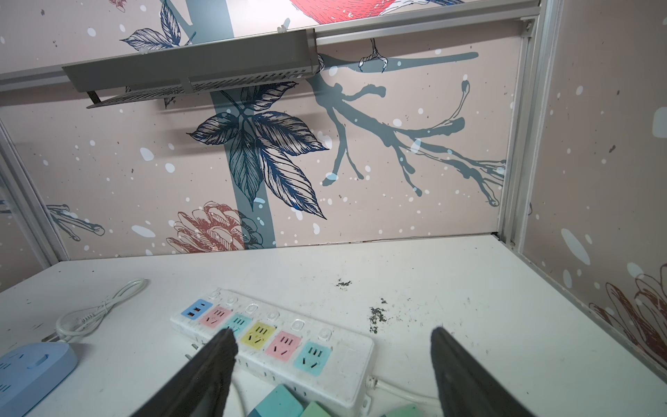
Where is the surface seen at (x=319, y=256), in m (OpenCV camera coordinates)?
(-0.029, 0.108, 0.525)

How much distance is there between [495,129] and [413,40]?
24.5 centimetres

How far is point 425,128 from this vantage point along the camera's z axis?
51.4 centimetres

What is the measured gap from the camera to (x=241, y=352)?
0.944ft

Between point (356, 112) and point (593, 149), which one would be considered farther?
point (356, 112)

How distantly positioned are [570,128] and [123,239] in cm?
103.5

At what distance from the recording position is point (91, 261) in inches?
24.21

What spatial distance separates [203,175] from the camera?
0.59 meters

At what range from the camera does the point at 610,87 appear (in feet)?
1.04

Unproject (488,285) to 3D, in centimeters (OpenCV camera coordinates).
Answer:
(25.8, 12.5, 38.6)

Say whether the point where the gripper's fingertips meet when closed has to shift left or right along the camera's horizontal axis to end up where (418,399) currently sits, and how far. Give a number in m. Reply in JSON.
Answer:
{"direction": "right", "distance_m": 0.091}

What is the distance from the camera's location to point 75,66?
1.202ft

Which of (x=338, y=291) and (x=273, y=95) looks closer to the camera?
(x=338, y=291)

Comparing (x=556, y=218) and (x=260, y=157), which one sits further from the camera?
(x=260, y=157)

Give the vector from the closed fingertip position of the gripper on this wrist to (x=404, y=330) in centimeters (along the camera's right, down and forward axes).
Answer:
(10.2, 11.3, 23.1)

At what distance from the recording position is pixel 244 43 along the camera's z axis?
339 mm

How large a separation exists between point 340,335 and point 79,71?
0.55 metres

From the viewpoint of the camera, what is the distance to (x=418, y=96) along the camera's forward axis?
1.625 feet

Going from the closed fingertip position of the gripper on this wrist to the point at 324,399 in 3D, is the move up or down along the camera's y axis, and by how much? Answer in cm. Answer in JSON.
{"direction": "down", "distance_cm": 13.2}

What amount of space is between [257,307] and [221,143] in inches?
15.10

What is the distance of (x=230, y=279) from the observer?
0.48 meters

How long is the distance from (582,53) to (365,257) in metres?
0.47

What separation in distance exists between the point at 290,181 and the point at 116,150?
1.446ft

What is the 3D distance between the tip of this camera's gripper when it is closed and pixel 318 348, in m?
0.22

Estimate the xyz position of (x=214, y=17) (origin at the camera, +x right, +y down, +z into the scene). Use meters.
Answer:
(-0.244, -0.361, 0.484)

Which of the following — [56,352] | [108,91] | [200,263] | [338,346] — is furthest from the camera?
[200,263]

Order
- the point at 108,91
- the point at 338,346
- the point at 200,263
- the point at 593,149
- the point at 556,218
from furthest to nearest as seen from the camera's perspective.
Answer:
the point at 200,263 → the point at 556,218 → the point at 108,91 → the point at 593,149 → the point at 338,346
